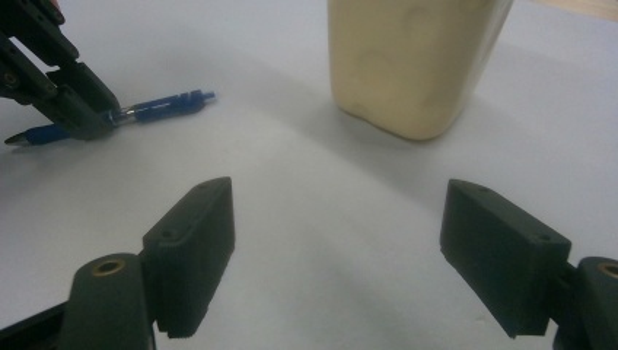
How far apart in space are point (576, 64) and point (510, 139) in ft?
0.353

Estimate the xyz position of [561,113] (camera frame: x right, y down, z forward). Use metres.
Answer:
(0.173, -0.042, 0.214)

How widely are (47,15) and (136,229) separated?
148 millimetres

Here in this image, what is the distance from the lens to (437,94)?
0.553 feet

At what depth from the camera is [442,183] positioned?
7.29 inches

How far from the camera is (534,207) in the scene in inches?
6.78

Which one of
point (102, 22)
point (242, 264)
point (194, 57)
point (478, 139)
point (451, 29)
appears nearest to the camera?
point (451, 29)

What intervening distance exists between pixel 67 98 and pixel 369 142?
0.193 m

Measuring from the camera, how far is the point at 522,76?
9.43 inches

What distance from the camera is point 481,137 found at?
0.671 ft

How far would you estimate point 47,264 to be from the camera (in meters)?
0.168

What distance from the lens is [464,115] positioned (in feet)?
0.714

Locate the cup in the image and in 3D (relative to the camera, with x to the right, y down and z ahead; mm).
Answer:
(416, 66), at (54, -54, 158)

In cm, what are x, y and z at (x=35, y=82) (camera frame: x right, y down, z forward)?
(-15.6, -5.3, 18.0)

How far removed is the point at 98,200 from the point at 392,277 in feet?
0.578

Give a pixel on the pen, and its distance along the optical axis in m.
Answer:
(163, 105), 0.230 m

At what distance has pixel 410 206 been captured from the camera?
0.177m

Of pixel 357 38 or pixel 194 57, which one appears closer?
pixel 357 38

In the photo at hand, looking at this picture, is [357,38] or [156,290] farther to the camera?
[357,38]
